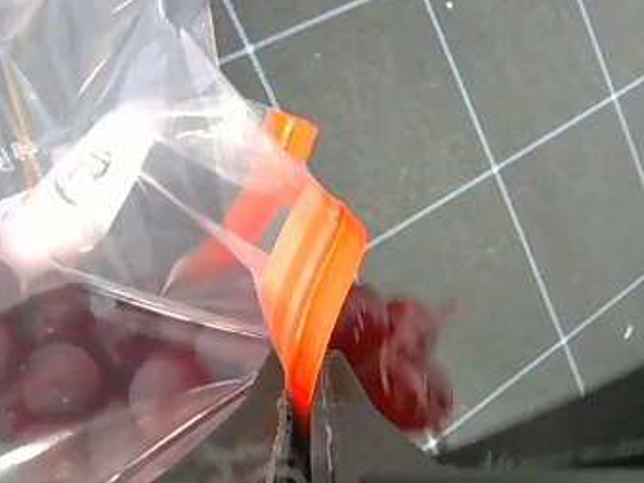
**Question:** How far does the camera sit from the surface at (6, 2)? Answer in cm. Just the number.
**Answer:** 29.7

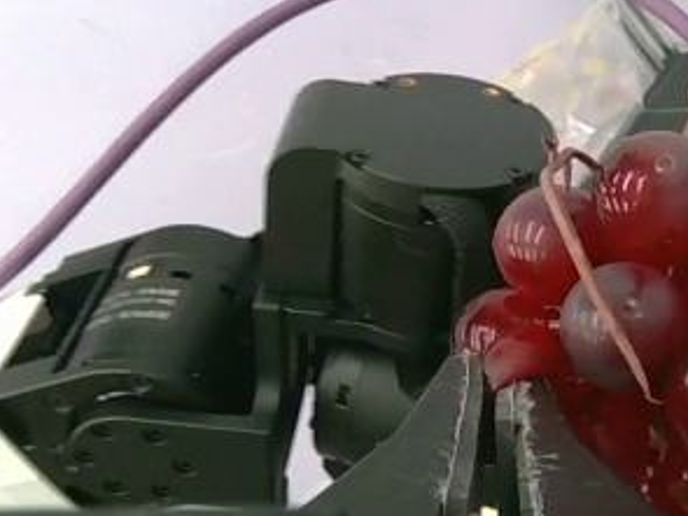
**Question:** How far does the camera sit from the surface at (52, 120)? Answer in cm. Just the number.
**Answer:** 76.0

